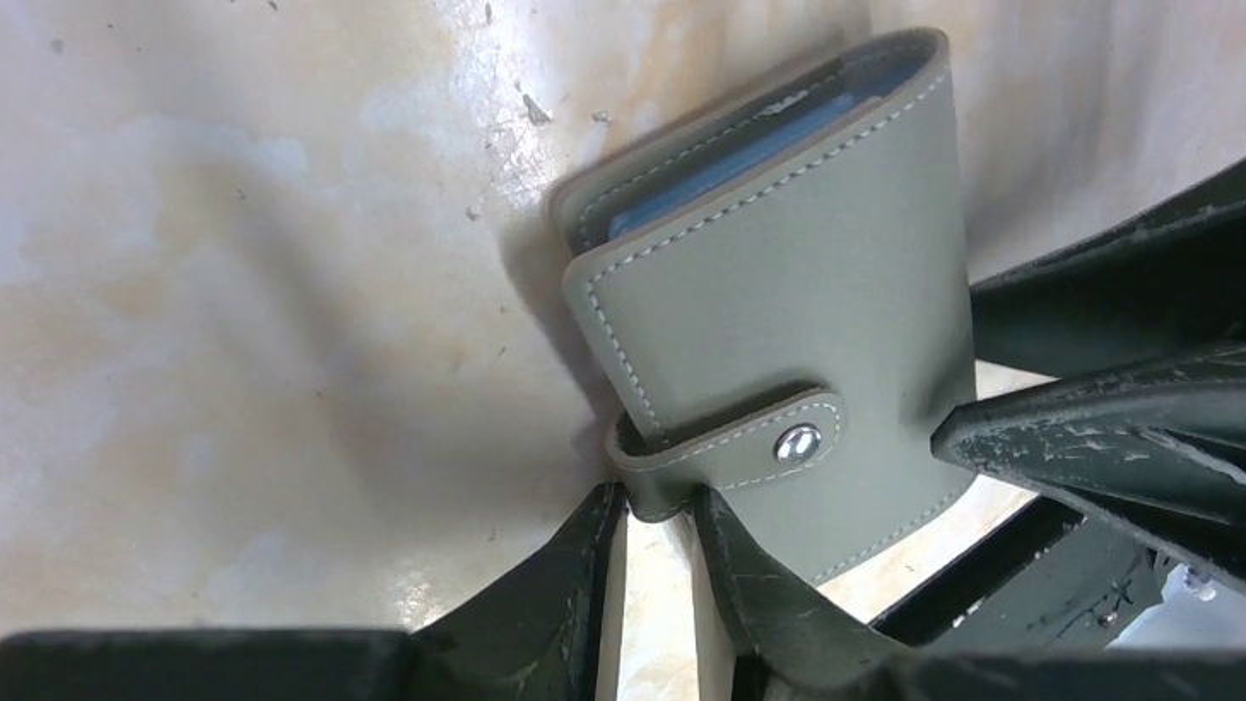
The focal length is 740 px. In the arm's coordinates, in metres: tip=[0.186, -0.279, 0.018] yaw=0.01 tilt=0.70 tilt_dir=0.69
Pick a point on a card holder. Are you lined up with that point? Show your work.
Card holder: at (769, 303)
Where the gripper would land, going straight down: (653, 506)
Error right in the picture: about 0.014 m
Error up in the picture: about 0.044 m
Picture right, in the arm's axes = (cos(yaw), sin(yaw)) = (cos(0.01), sin(0.01)) = (1.000, 0.010)
Picture up, in the arm's axes = (-sin(yaw), cos(yaw)) = (-0.010, 1.000)
Move = error right * picture right + error up * picture up = 0.014 * (1.000, 0.010) + 0.044 * (-0.010, 1.000) = (0.014, 0.044) m
Goal = tip + move = (0.186, -0.279) + (0.014, 0.044) = (0.200, -0.235) m
Distance to move = sqrt(0.014^2 + 0.044^2) = 0.046 m
Lined up (within 0.02 m)? 0.046 >= 0.02, so no
